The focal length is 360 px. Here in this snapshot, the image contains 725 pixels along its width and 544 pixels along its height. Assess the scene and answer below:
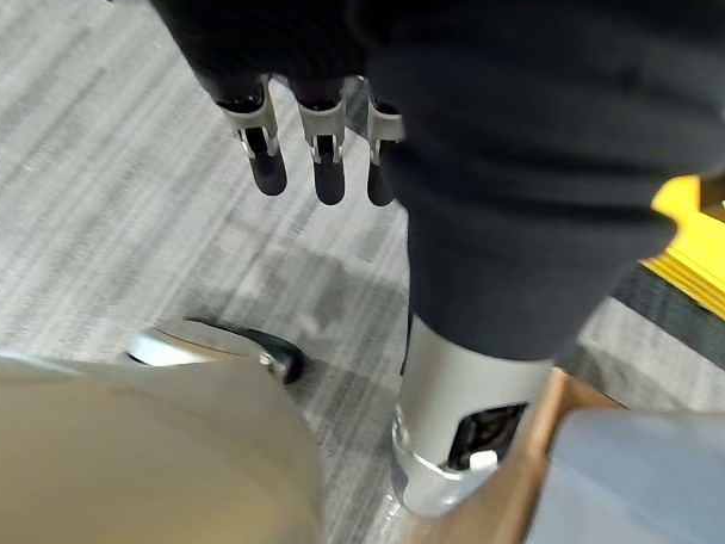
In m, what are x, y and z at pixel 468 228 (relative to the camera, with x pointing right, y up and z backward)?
(0.019, 0.008, -0.063)

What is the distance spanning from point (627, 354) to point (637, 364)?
0.081 ft

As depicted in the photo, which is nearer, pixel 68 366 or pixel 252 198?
pixel 68 366

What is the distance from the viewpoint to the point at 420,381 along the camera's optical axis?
9.2 cm

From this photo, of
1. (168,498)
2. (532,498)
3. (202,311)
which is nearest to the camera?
(168,498)

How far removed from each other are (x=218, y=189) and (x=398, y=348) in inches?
14.98

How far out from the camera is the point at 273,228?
57.6 cm

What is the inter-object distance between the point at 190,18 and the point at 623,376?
2.462 feet

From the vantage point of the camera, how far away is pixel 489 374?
0.080 meters

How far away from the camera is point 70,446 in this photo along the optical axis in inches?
4.26

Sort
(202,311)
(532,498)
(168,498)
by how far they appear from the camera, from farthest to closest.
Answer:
(202,311), (532,498), (168,498)

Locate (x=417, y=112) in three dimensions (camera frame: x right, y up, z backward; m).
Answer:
(0.009, 0.027, -0.061)

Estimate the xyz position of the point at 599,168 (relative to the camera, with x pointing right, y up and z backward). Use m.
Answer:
(0.036, 0.016, -0.054)

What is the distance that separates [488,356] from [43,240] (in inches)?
26.20

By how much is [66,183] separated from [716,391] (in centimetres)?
116.0

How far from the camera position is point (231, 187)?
22.92 inches

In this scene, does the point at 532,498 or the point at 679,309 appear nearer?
the point at 532,498

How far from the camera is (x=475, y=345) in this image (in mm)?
77

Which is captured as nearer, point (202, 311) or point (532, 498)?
point (532, 498)

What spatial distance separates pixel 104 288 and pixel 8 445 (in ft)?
1.663

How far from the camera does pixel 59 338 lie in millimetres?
500

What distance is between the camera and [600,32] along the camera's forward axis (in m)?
0.044

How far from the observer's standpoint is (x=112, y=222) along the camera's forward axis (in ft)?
1.796
